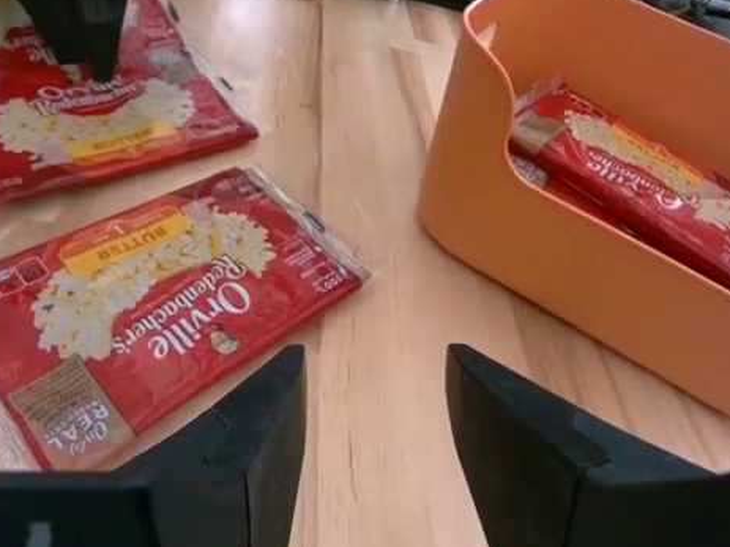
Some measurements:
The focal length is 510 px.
How far into the scene is pixel (470, 297), counting from the camera? Measure in m. Return JSON.
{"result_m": 0.290}
Going by depth from the camera, is pixel (464, 508) the nearer one relative to pixel (558, 193)? Return JSON.
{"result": true}
Compute the depth of pixel (174, 164) in camera coordinates. Measure in m. Return JSON.
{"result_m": 0.294}
Find how much deeper pixel (609, 150) is than pixel (719, 290) in this image. Measure in m. Return JSON.
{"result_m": 0.066}
Could you tell me how far apart pixel (719, 290) and pixel (464, 508) really are? Measure in m. Return JSON.
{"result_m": 0.143}
Depth estimate for pixel (325, 246), please. Measure in m. Return JSON.
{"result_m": 0.279}
